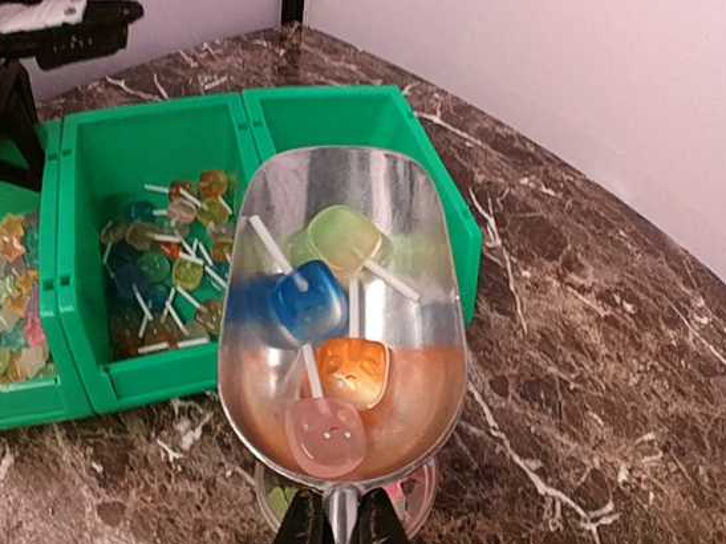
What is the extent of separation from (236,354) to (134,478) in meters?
0.182

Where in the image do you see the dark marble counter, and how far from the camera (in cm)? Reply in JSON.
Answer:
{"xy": [617, 396], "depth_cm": 30.6}

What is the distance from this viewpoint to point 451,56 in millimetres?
587

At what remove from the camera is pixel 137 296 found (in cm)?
26.3

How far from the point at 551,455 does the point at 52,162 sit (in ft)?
1.196

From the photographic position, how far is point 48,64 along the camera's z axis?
19.1cm

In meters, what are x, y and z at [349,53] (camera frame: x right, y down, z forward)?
(-0.017, -0.329, 0.633)

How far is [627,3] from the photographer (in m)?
0.388

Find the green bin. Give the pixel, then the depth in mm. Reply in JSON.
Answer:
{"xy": [72, 356], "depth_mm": 193}

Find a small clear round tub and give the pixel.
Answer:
[274,495]

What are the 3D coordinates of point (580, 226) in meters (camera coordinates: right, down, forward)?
(0.227, -0.048, 0.437)

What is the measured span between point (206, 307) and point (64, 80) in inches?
18.69

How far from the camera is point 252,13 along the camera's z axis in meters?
0.688

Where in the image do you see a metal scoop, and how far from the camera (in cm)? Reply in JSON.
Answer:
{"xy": [344, 291], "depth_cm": 11.8}

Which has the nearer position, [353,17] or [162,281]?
[162,281]

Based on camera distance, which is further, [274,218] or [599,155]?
[599,155]

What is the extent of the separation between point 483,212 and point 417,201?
306mm

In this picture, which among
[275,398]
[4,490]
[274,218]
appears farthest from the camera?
[4,490]

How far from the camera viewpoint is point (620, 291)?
1.257 ft

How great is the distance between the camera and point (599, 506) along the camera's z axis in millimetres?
246

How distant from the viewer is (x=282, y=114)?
300 millimetres
